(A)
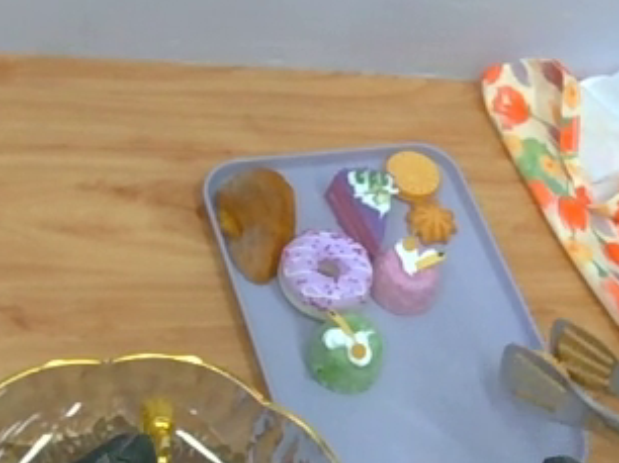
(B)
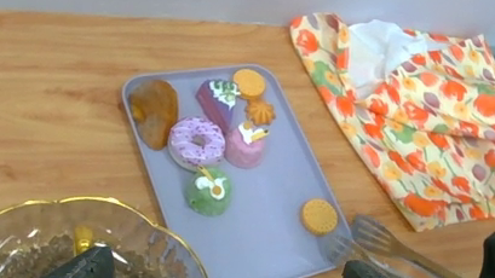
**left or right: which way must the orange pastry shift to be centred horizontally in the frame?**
Right.

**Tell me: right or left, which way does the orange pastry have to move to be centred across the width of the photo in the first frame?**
Left.

